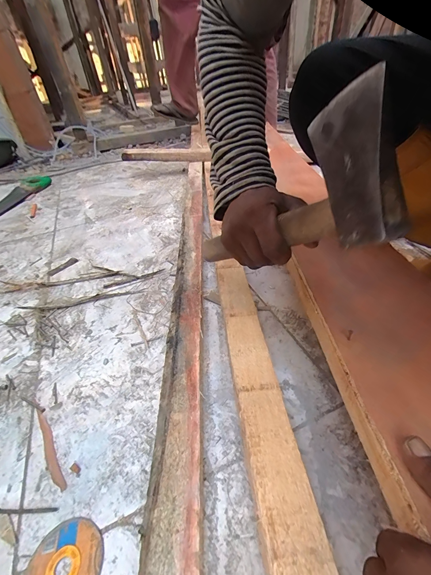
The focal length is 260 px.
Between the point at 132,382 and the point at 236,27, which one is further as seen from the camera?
the point at 132,382

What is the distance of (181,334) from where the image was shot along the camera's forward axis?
1.357ft

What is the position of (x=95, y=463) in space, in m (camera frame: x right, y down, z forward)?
(-0.145, 0.212, 0.320)

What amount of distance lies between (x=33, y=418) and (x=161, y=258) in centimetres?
40.0

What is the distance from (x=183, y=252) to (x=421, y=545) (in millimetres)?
535

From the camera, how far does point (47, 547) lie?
10.39 inches

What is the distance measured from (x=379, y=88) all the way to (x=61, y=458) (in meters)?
0.469

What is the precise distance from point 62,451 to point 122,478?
0.296 feet

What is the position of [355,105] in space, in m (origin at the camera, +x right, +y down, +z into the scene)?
(0.094, -0.122, 0.177)

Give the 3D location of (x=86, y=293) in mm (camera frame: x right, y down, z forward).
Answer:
(-276, 14, 566)

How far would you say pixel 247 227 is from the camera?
27.9 cm

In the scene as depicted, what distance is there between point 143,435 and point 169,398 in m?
0.060

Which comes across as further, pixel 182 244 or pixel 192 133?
pixel 192 133

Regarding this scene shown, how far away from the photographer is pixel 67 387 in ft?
1.307

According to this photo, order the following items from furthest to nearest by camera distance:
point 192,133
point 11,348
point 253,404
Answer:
point 192,133
point 11,348
point 253,404

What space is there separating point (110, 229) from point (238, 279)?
1.613ft

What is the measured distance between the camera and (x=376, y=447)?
219 millimetres

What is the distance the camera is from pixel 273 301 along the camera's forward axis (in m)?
0.506

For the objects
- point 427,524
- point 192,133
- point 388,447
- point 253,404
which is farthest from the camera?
point 192,133

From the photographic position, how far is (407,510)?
7.23 inches

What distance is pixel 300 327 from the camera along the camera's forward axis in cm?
45.4

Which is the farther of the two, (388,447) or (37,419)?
(37,419)

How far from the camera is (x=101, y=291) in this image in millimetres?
568
